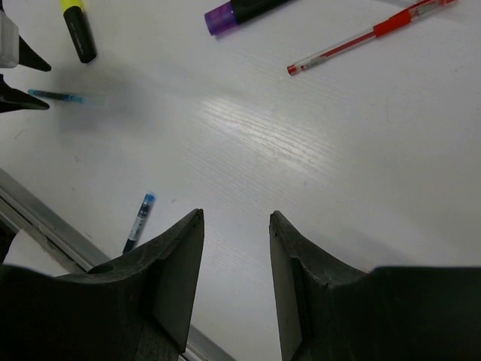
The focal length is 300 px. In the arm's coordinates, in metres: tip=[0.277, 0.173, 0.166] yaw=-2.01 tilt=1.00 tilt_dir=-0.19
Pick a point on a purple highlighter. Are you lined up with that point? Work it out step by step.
Purple highlighter: at (240, 11)
Going straight down, the gripper lands at: (297, 209)
Gap right in the picture ≈ -0.051 m
Gap up in the picture ≈ 0.201 m
Picture right, in the arm's axes = (cos(yaw), sin(yaw)) = (cos(-2.01), sin(-2.01)) = (-0.425, -0.905)
Picture up, in the arm's axes = (-sin(yaw), cos(yaw)) = (0.905, -0.425)
Move = gap right · picture right + gap up · picture up = -0.051 · (-0.425, -0.905) + 0.201 · (0.905, -0.425) = (0.204, -0.039) m
New position = tip + move = (0.277, 0.173) + (0.204, -0.039) = (0.481, 0.134) m
Distance to move = √(0.204² + (-0.039)²) = 0.208 m
Lined up (within 0.02 m)? 0.208 ≥ 0.02, so no
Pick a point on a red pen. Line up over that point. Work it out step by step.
Red pen: at (368, 36)
Going straight down, the gripper lands at: (297, 209)
Gap right in the picture ≈ 0.069 m
Gap up in the picture ≈ 0.158 m
Picture right, in the arm's axes = (cos(yaw), sin(yaw)) = (cos(-2.01), sin(-2.01)) = (-0.425, -0.905)
Picture up, in the arm's axes = (-sin(yaw), cos(yaw)) = (0.905, -0.425)
Move = gap right · picture right + gap up · picture up = 0.069 · (-0.425, -0.905) + 0.158 · (0.905, -0.425) = (0.114, -0.130) m
New position = tip + move = (0.277, 0.173) + (0.114, -0.130) = (0.391, 0.043) m
Distance to move = √(0.114² + (-0.130)²) = 0.173 m
Lined up before the move (within 0.02 m)? 0.173 ≥ 0.02, so no
